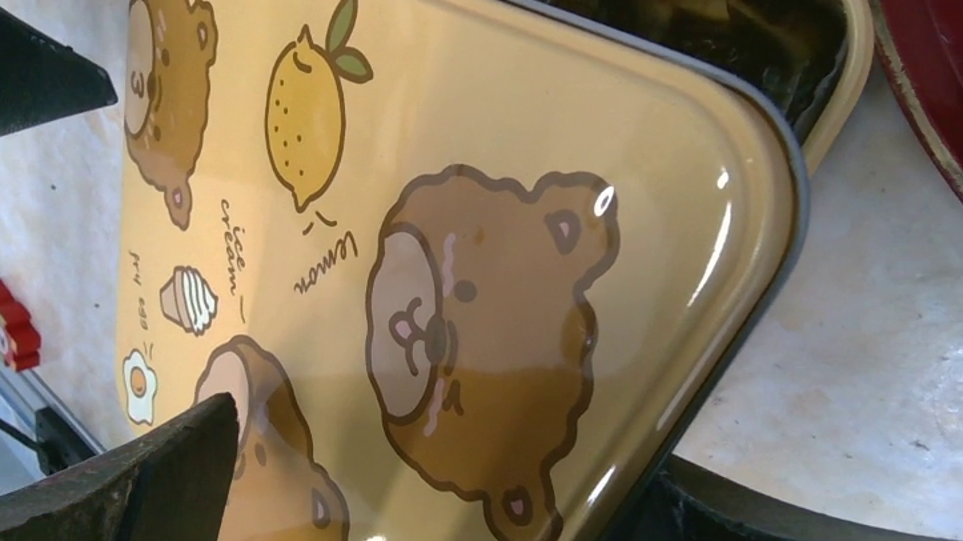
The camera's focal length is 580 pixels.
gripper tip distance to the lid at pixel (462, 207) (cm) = 7.0
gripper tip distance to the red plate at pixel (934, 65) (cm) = 13.5
